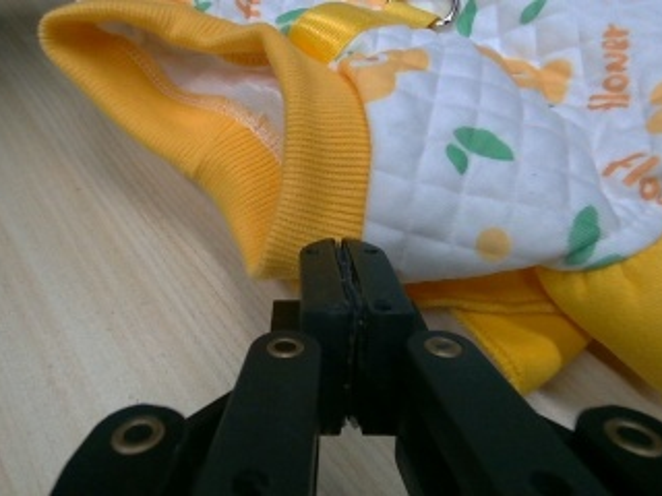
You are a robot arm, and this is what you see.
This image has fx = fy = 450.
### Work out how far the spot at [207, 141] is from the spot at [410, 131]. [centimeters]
Looks like 5.8 cm.

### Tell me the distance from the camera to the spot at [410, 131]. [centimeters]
Approximately 10.5 cm.

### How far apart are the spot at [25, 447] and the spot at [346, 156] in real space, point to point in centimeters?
~11.2 cm

